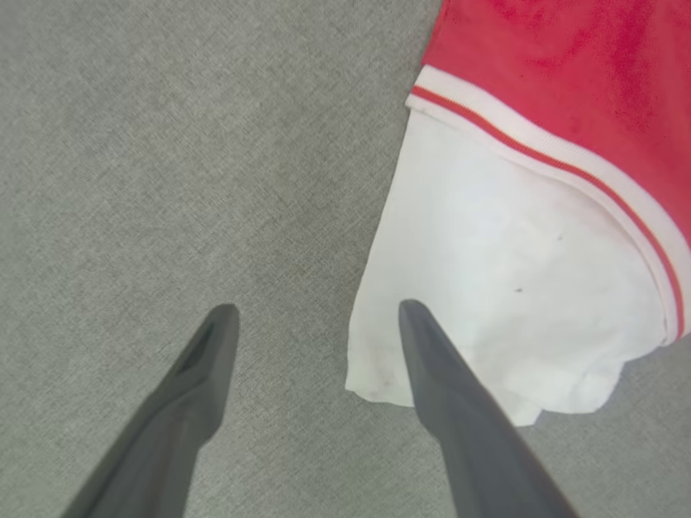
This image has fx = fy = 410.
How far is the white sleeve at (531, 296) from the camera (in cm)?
16.6
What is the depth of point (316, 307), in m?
0.184
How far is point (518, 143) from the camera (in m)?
0.166
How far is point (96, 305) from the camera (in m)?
0.193
